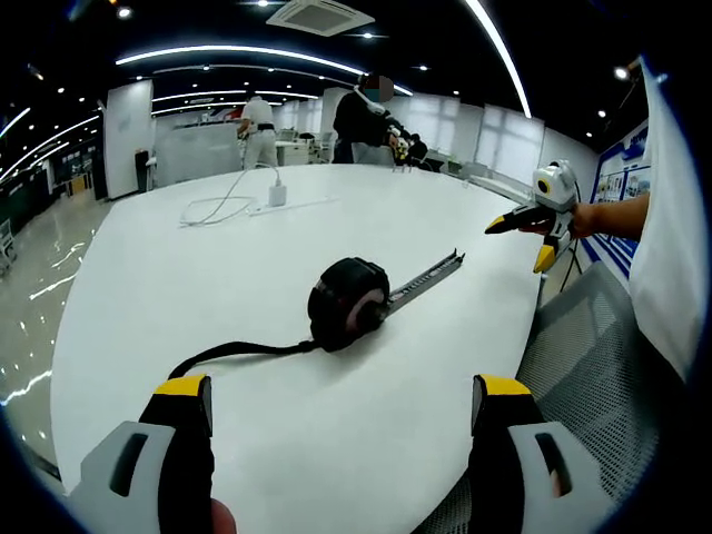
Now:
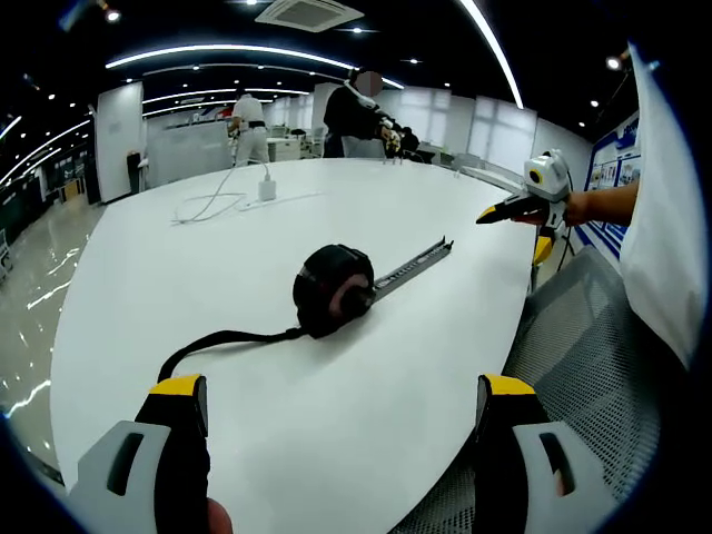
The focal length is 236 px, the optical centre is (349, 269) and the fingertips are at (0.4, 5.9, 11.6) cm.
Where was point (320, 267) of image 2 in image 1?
[338, 281]
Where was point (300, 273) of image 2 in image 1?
[317, 286]
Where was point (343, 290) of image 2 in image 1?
[359, 306]
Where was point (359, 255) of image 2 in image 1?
[376, 269]
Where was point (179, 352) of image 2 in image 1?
[188, 361]
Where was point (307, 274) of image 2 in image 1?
[324, 287]
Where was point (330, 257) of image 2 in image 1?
[348, 271]
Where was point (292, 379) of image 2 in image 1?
[304, 391]
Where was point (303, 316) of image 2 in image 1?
[316, 329]
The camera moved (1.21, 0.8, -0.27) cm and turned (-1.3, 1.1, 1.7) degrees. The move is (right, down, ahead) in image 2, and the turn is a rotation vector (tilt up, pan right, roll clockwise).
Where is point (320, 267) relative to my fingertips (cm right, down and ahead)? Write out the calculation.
Match in image 1: (338, 281)
Lens distortion: small
Corrected for the turn = (338, 281) rotated by (1.3, -1.1, -1.7) degrees = (334, 276)
Shift in x = 334 − 320 = 14 px
Pixels from centre = 334 − 349 = -15 px
Depth = (focal length × move right − pixels from centre × move ahead) ÷ shift = (236 × 1.21 − (-15) × (-0.27)) ÷ 14 = (285.56 − 4.05) ÷ 14 = 281.51 ÷ 14 = 20.1 cm
Right of the camera = (x − centre x) × depth ÷ focal length = (320 − 349) × 20.1 ÷ 236 = -2.5 cm
Down from the camera = (y − centre y) × depth ÷ focal length = (267 − 269) × 20.1 ÷ 236 = -0.2 cm
From the fingertips = (right, down, depth) − fingertips = (-2.5, -0.2, 20.1) − (0.4, 5.9, 11.6) = (-2.9, -6.1, 8.5) cm
Would closing now pinch that exact spot? no
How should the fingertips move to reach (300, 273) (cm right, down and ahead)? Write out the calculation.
Match in image 1: (317, 286)
Lens distortion: small
Corrected for the turn = (317, 286) rotated by (1.3, -1.1, -1.7) degrees = (313, 282)
Shift in x = 313 − 300 = 13 px
Pixels from centre = 313 − 349 = -36 px
Depth = (focal length × move right − pixels from centre × move ahead) ÷ shift = (236 × 1.21 − (-36) × (-0.27)) ÷ 13 = (285.56 − 9.72) ÷ 13 = 275.84 ÷ 13 = 21.2 cm
Right of the camera = (x − centre x) × depth ÷ focal length = (300 − 349) × 21.2 ÷ 236 = -4.4 cm
Down from the camera = (y − centre y) × depth ÷ focal length = (273 − 269) × 21.2 ÷ 236 = 0.4 cm
From the fingertips = (right, down, depth) − fingertips = (-4.4, 0.4, 21.2) − (0.4, 5.9, 11.6) = (-4.8, -5.5, 9.6) cm
Would closing now pinch that exact spot? no
